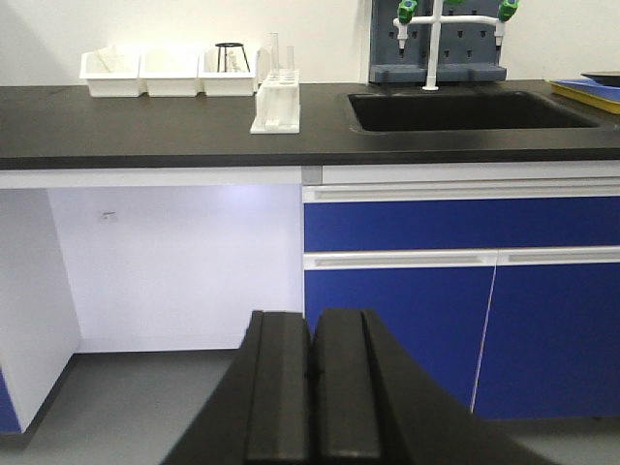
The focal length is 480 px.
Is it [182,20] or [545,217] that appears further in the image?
[182,20]

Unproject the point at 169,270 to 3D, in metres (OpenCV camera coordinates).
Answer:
(-0.396, 0.150, 1.359)

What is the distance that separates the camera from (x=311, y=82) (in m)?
1.540

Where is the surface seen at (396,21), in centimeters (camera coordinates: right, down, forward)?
(22.0, -49.6, 122.3)

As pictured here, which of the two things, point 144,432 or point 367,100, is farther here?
point 367,100

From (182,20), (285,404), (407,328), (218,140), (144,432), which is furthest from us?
(182,20)

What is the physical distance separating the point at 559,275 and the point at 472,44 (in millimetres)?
814

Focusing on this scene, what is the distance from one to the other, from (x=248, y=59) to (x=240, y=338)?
0.863m

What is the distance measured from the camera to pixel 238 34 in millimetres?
1484

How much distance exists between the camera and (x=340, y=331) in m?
0.106

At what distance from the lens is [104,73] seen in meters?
1.370

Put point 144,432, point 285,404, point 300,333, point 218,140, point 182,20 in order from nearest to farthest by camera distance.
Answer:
point 285,404 → point 300,333 → point 218,140 → point 144,432 → point 182,20

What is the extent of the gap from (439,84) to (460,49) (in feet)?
0.471

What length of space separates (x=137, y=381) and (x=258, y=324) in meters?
1.421

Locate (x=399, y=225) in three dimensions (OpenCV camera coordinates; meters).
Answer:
(0.175, 0.015, 0.936)

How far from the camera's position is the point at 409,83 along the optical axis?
1438 mm

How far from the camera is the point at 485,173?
0.889 meters

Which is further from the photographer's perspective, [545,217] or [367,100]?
[367,100]

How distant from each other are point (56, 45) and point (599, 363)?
170.9 centimetres

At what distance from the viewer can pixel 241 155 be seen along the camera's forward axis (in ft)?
2.809

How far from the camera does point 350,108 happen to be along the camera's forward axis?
1174 millimetres

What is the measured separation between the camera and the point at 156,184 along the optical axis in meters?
0.879

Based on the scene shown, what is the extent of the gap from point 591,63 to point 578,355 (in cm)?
99.3
